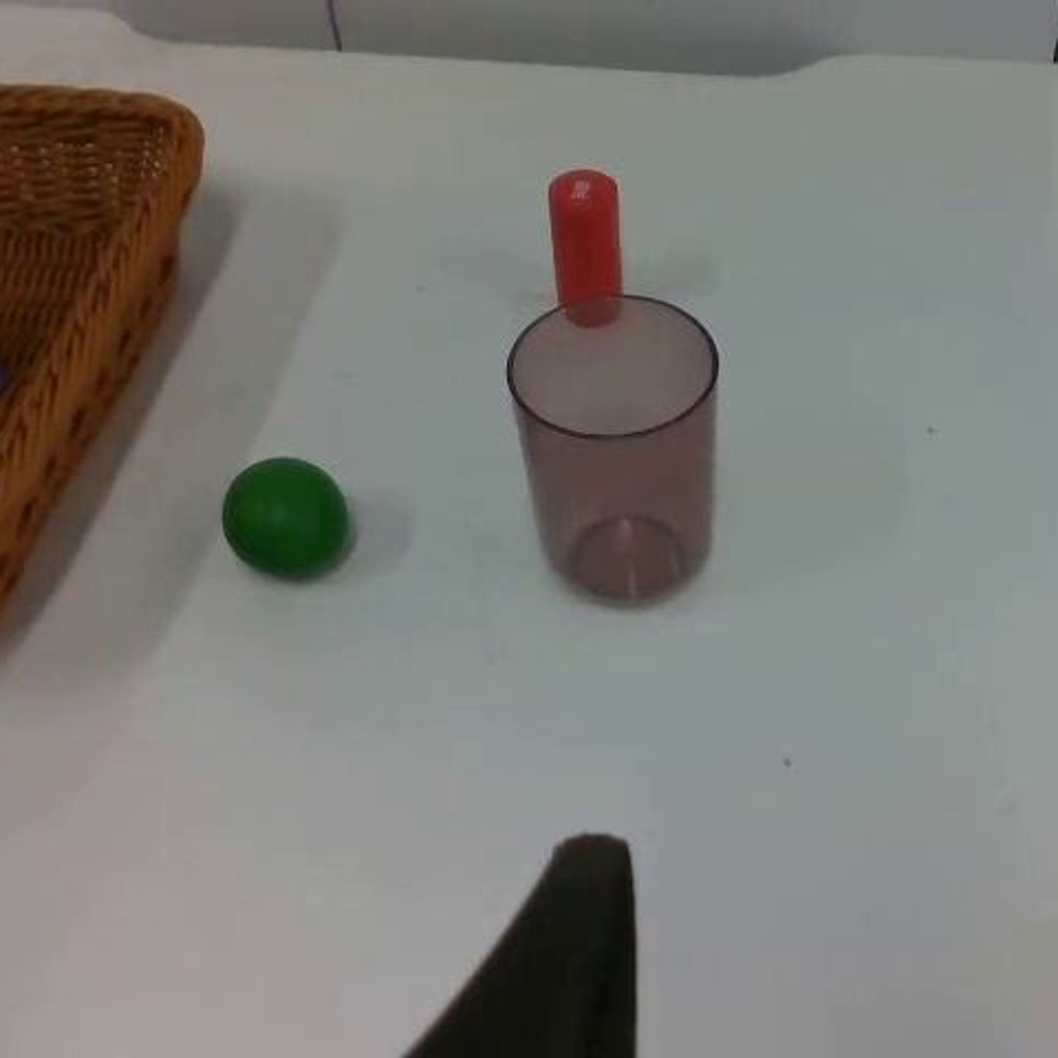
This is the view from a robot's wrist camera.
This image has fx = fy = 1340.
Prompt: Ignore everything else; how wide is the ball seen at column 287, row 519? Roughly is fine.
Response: 5 centimeters

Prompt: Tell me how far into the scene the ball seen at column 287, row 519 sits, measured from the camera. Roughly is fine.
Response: 48 centimeters

